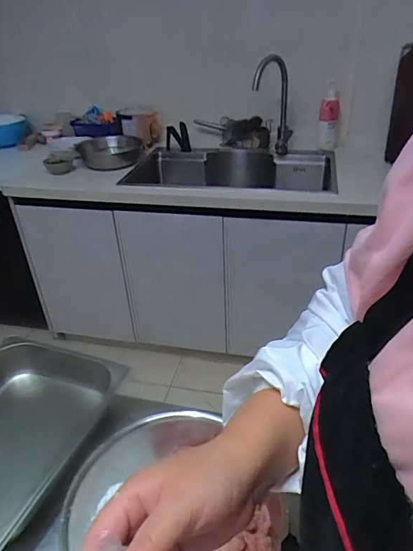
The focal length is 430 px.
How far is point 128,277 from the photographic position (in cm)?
170.8

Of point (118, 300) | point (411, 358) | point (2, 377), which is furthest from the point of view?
point (118, 300)

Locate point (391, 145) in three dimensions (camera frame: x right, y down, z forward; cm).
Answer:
(68.2, -47.7, 156.7)

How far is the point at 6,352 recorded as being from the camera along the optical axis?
0.747m

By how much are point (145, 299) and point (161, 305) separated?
0.072m

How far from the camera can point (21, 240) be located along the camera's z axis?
1618 millimetres

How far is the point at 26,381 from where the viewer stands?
754 millimetres

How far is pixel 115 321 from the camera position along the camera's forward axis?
6.018 ft

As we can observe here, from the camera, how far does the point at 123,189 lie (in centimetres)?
149.4

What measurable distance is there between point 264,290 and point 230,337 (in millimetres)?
259

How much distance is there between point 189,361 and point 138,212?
0.704 m

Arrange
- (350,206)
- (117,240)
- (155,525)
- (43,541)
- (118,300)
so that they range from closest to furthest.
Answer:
(155,525)
(43,541)
(350,206)
(117,240)
(118,300)

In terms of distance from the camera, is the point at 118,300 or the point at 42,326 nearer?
the point at 118,300

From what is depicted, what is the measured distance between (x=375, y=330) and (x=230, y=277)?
1.380 metres

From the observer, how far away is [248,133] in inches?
72.92

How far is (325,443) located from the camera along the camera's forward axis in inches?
10.00

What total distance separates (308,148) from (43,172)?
105.2 centimetres

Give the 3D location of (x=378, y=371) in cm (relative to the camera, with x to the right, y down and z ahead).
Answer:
(9.7, 5.4, 23.9)

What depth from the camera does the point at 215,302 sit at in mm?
1702

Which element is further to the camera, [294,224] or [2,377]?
[294,224]

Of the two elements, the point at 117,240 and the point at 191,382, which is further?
the point at 191,382

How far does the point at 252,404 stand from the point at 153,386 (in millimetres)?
1509

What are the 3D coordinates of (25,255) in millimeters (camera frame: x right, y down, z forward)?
(-686, -74, 1611)
